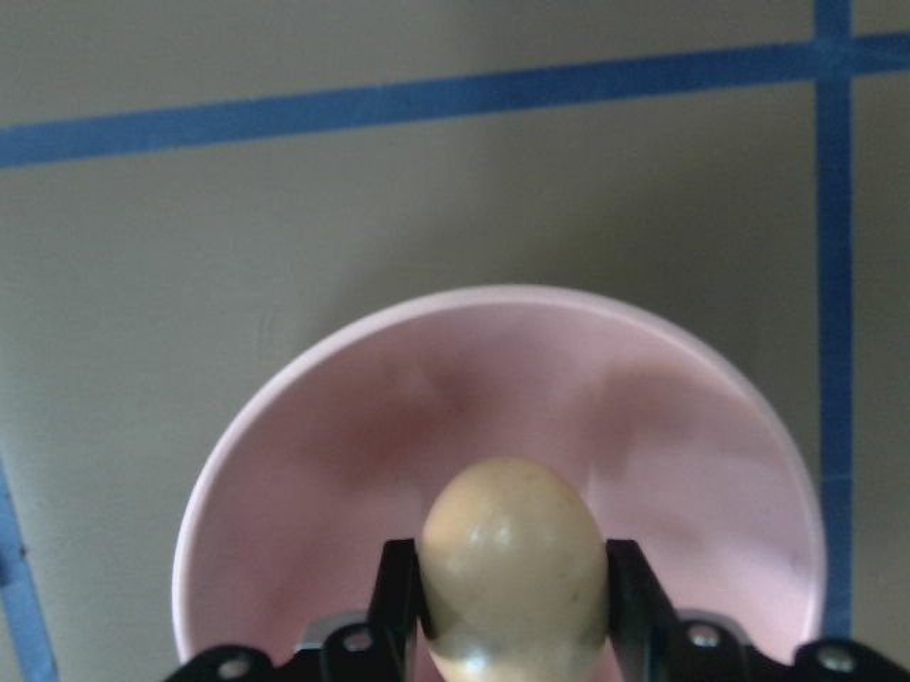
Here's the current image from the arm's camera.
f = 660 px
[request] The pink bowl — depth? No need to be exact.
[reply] 163 mm
